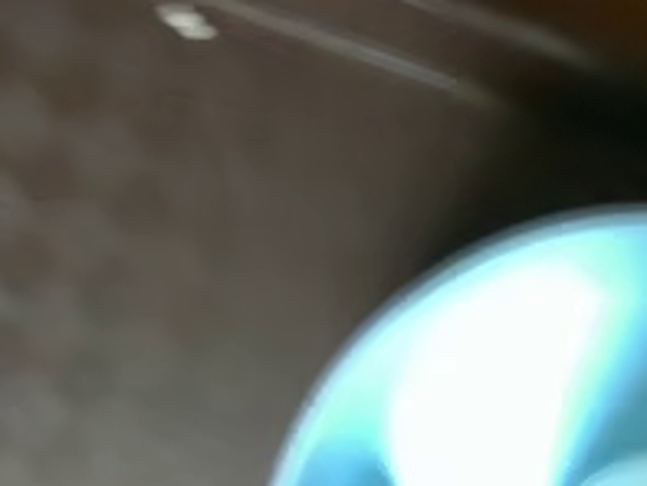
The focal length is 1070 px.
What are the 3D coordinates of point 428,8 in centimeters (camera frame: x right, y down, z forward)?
(2.1, -4.4, 20.9)

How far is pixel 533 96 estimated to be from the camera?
207mm

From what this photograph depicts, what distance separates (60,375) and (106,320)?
0.048 feet

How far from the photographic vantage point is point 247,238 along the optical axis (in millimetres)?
213

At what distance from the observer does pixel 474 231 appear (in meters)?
0.209

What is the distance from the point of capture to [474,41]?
208 mm

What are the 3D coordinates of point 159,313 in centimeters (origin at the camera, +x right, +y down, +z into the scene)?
(-3.2, 1.4, 21.5)

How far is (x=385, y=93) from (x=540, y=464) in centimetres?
7.9

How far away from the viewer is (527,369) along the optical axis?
0.207 m

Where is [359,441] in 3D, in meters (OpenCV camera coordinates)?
(0.007, 0.037, 0.197)

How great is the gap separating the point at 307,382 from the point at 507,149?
0.199ft

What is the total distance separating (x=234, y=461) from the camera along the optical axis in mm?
214

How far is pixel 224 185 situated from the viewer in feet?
0.701

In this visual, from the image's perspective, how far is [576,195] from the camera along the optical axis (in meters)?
0.207

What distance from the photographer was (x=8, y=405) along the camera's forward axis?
21.9 centimetres

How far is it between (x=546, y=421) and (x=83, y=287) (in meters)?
0.095

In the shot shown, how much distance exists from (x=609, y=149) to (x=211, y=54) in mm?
79
